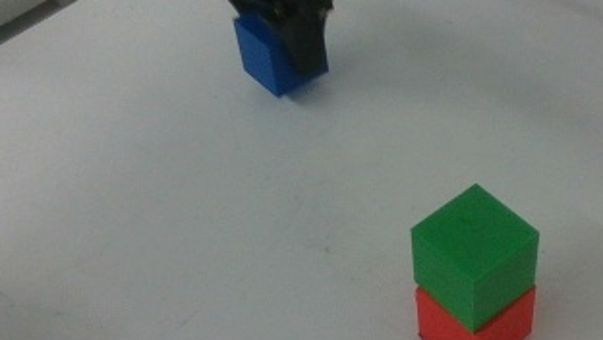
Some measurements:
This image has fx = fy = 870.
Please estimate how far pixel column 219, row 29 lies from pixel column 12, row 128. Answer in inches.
7.3 inches

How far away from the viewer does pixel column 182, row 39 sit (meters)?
0.763 meters

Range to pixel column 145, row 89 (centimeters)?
72.6 centimeters

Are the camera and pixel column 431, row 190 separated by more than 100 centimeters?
No

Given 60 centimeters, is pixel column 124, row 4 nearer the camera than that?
No

